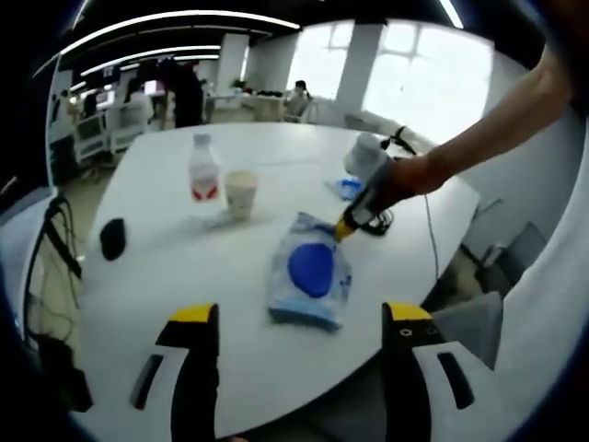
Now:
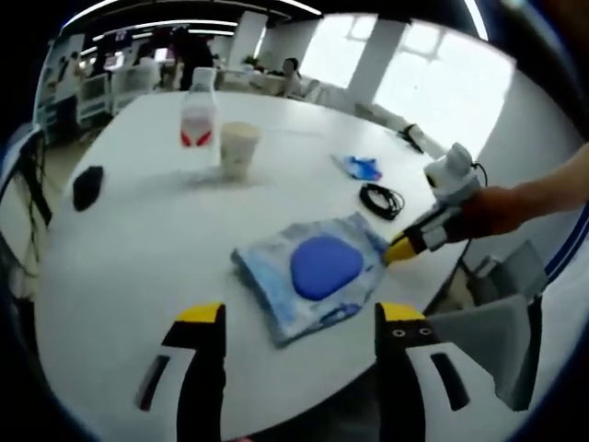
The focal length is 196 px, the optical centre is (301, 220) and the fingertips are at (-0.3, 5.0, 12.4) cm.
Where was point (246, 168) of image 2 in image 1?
[250, 210]
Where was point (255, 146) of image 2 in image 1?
[255, 192]
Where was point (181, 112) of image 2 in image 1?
[190, 172]
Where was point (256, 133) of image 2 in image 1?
[255, 181]
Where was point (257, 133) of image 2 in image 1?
[255, 181]
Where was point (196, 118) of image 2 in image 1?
[204, 178]
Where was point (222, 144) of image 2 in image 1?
[227, 192]
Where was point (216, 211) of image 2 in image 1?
[230, 252]
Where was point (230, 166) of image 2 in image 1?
[236, 211]
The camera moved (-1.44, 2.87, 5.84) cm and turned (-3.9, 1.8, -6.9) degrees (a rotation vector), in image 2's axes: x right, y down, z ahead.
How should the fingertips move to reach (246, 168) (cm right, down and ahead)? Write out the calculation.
In image 1: (250, 210)
Lens distortion: too large to triangulate
Depth by eye: about 31.0 cm
Right of the camera: about -9.2 cm
Down from the camera: about -8.8 cm
Offset = (right, down, depth) - fingertips = (-9.2, -8.8, 31.0) - (-0.3, 5.0, 12.4) = (-8.9, -13.8, 18.6) cm
Would closing now pinch that exact spot? no
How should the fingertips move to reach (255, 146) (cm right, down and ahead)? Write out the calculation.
In image 1: (255, 192)
Lens distortion: too large to triangulate
Depth by eye: about 28.9 cm
Right of the camera: about -7.2 cm
Down from the camera: about -11.7 cm
Offset = (right, down, depth) - fingertips = (-7.2, -11.7, 28.9) - (-0.3, 5.0, 12.4) = (-6.9, -16.7, 16.5) cm
Would closing now pinch that exact spot? no
